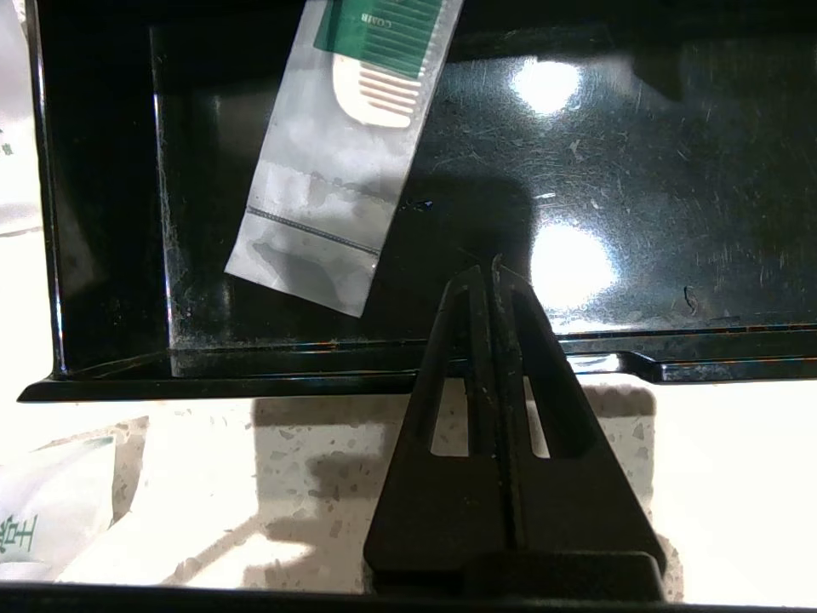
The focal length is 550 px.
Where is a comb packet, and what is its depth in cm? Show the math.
Position in the image: (320, 180)
Opposite edges: (270, 115), (412, 160)
Span in pixels = √((412 - 270)² + (160 - 115)²) = 149 px
True span ≈ 4.1 cm
Distance = focal length × true span / span in pixels = 550 × 4.1 / 149 = 15.1 cm
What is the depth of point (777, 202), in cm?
14.3
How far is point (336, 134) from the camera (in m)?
0.15
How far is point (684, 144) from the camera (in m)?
0.14
